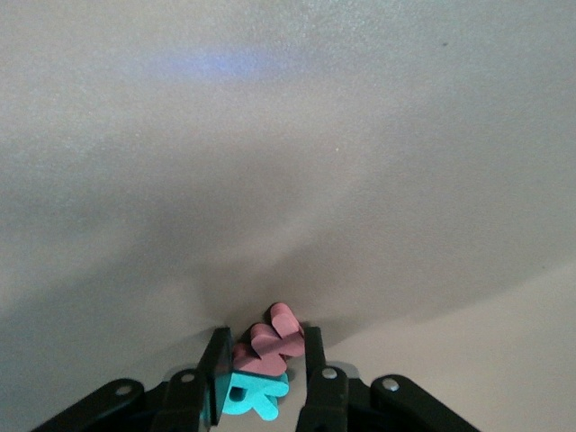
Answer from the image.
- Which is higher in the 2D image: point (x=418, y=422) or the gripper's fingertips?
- The gripper's fingertips.
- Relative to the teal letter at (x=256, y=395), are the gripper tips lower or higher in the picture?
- Higher.
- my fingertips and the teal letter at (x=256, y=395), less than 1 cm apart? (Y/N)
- N.
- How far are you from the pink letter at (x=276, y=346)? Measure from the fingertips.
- 1.6 cm.
